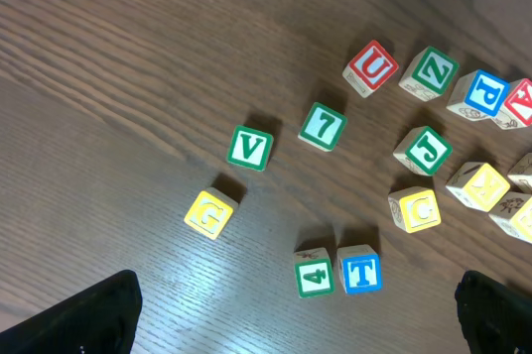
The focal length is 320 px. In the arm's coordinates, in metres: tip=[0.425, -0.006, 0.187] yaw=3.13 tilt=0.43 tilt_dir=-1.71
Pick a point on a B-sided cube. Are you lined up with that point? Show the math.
B-sided cube: at (369, 69)
Spot straight below the gripper: (282, 206)
Offset right in the image ≈ 0.069 m
Offset up in the image ≈ 0.113 m
Image right, in the arm's axes = (cos(yaw), sin(yaw)) = (cos(3.13), sin(3.13)) = (-1.000, 0.012)
Image up, in the arm's axes = (-sin(yaw), cos(yaw)) = (-0.012, -1.000)
Move = offset right × image right + offset up × image up = 0.069 × (-1.000, 0.012) + 0.113 × (-0.012, -1.000) = (-0.070, -0.112) m
New position = tip + move = (0.425, -0.006) + (-0.070, -0.112) = (0.355, -0.118) m
Distance to move = √((-0.070)² + (-0.112)²) = 0.132 m
Lined up (within 0.02 m)? 0.132 ≥ 0.02, so no
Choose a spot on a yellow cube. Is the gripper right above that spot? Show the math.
Yellow cube: at (212, 208)
Spot straight below the gripper: (282, 206)
Offset right in the image ≈ -0.056 m
Offset up in the image ≈ 0.001 m
Image right, in the arm's axes = (cos(yaw), sin(yaw)) = (cos(3.13), sin(3.13)) = (-1.000, 0.012)
Image up, in the arm's axes = (-sin(yaw), cos(yaw)) = (-0.012, -1.000)
Move = offset right × image right + offset up × image up = -0.056 × (-1.000, 0.012) + 0.001 × (-0.012, -1.000) = (0.056, -0.002) m
New position = tip + move = (0.425, -0.006) + (0.056, -0.002) = (0.481, -0.008) m
Distance to move = √(0.056² + (-0.002)²) = 0.056 m
Lined up (within 0.02 m)? 0.056 ≥ 0.02, so no
